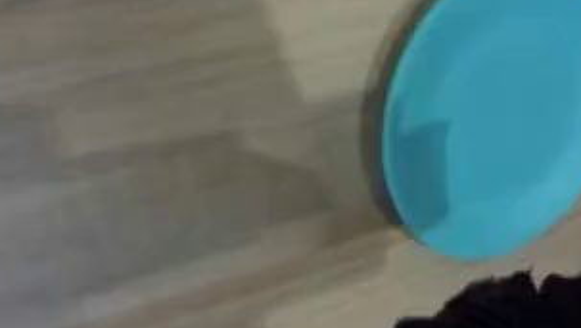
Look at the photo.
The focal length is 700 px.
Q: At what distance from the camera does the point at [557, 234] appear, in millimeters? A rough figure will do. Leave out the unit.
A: 301
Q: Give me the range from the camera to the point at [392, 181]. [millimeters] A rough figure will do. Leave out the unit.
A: 241
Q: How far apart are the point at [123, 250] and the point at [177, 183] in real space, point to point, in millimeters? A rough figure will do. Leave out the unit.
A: 26
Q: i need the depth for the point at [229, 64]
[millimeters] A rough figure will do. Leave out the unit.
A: 212
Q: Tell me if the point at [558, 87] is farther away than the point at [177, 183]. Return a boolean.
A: true
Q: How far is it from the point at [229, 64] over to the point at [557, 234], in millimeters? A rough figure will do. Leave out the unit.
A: 174
